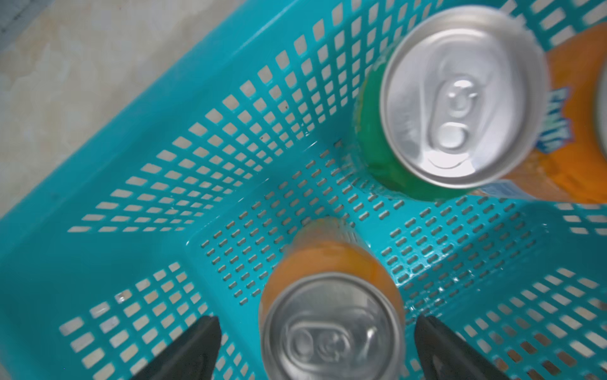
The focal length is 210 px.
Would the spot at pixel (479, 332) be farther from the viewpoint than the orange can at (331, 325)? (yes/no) yes
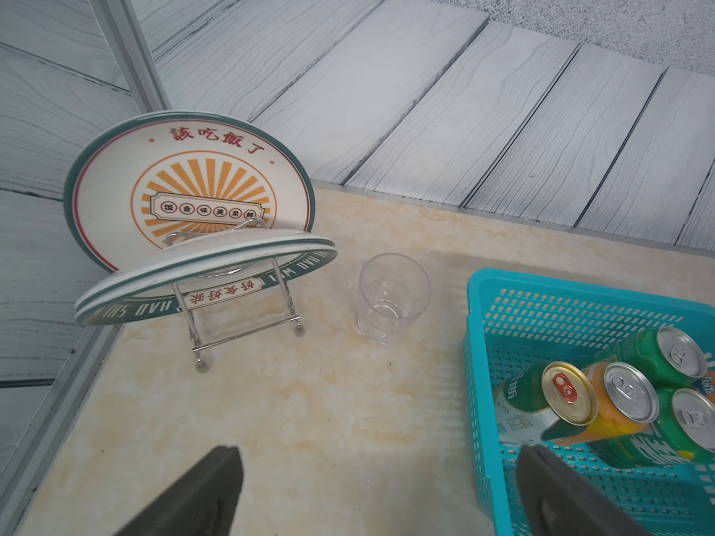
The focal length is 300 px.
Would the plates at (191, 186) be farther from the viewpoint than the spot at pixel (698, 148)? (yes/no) no
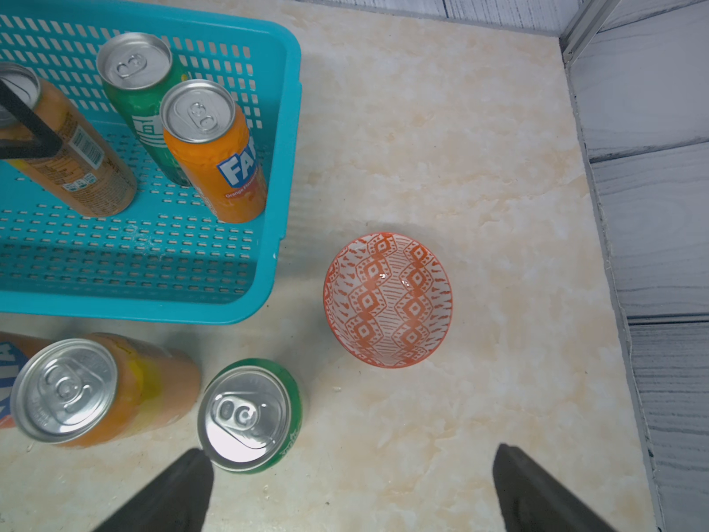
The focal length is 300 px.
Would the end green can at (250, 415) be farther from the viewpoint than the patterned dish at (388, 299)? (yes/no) no
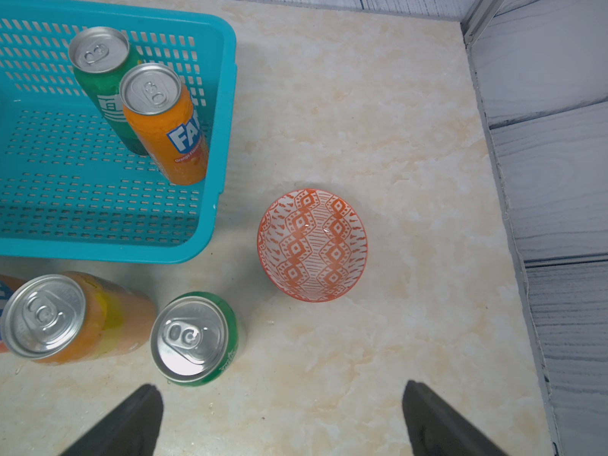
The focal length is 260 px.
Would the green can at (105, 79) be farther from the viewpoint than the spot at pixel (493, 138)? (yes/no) no
